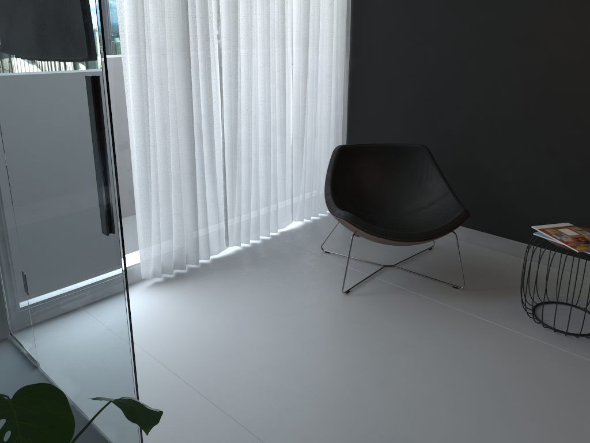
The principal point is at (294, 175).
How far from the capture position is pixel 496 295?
2766 millimetres

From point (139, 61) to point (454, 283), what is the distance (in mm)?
2091

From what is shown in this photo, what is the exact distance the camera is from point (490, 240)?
3336 millimetres

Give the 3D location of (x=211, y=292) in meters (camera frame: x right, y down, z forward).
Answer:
(-0.46, 0.64, 2.79)

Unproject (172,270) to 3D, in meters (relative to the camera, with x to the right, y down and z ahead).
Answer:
(-0.71, 0.55, 2.95)

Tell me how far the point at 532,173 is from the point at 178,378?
231 centimetres

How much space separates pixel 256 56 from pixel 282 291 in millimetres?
1415

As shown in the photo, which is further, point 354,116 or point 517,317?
point 354,116

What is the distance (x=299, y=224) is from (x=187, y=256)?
0.98m

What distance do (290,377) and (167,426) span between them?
520 mm

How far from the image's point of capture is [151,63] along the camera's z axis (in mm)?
2609

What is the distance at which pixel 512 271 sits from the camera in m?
3.04

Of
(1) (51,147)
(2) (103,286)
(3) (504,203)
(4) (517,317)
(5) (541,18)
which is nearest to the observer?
(1) (51,147)

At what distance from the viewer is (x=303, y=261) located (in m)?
3.17

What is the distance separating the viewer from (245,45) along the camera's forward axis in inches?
120

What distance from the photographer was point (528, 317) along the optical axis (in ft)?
8.39

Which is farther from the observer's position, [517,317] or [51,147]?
[517,317]

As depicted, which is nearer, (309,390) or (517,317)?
(309,390)

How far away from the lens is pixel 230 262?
3.15 metres

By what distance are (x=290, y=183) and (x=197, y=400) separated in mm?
1854

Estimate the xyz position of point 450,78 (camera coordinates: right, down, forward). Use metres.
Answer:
(1.01, -0.64, 3.31)

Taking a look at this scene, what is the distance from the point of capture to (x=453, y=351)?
2.29m

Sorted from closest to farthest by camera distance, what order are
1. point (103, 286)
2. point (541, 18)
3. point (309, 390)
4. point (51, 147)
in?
point (51, 147) < point (103, 286) < point (309, 390) < point (541, 18)
